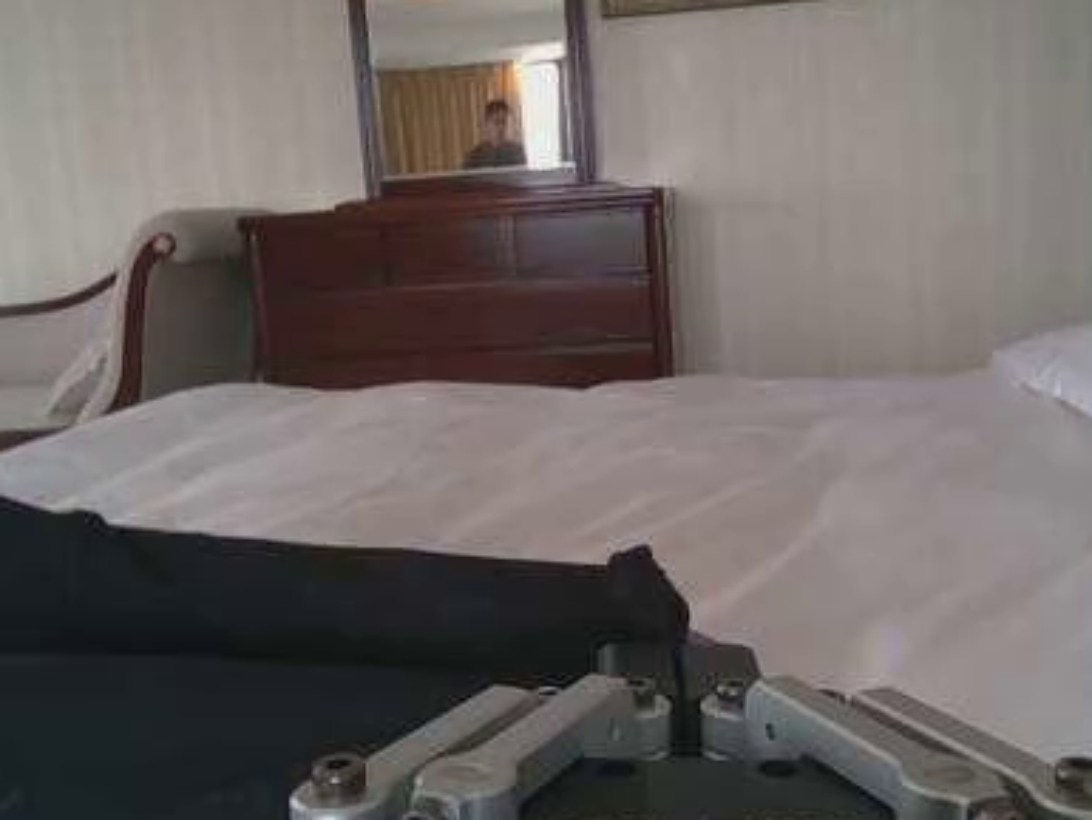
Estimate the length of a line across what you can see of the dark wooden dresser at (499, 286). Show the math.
Real size: about 114.0 cm
Opposite edges: (258, 292), (669, 283)
Size in pixels = sqrt((669 - 258)^2 + (292 - 283)^2) = 411 px
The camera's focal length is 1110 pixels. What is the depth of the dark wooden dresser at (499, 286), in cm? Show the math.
Distance = focal length * real size / size in pixels = 1110 * 114.0 / 411 = 307.9 cm
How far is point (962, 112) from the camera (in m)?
3.252
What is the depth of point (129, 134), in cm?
352.5
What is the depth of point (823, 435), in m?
1.039
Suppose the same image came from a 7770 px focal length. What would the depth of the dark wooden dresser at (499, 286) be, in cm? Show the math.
Distance = focal length * real size / size in pixels = 7770 * 114.0 / 411 = 2155.2 cm
